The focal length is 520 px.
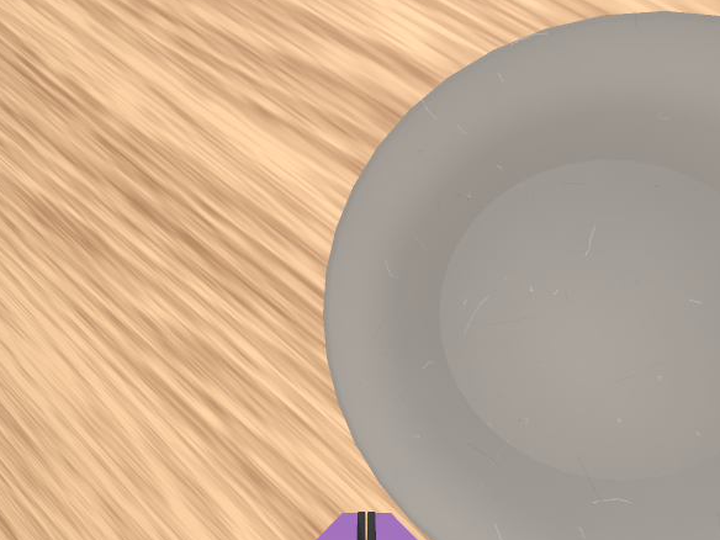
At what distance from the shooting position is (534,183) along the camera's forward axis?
19.3 centimetres

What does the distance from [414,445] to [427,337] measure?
0.140 feet

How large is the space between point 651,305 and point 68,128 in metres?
0.30

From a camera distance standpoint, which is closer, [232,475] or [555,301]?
[555,301]

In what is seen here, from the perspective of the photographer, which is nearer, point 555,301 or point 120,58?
point 555,301

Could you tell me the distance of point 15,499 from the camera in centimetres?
31.9

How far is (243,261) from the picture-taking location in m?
0.25

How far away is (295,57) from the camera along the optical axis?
0.763ft

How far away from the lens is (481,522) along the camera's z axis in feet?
0.64

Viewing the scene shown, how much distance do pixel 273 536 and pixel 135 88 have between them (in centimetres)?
23.3

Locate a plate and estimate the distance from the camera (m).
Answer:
(566, 300), 0.191 m

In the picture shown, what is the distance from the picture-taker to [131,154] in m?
0.27

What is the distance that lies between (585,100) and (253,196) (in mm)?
146

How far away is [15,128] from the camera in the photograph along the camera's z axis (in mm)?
303

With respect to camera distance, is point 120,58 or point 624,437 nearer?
point 624,437

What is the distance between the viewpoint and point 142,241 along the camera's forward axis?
0.27m

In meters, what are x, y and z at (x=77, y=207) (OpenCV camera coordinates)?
(-0.155, -0.034, 0.288)

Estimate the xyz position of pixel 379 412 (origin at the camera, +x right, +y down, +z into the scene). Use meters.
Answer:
(0.008, 0.057, 0.208)
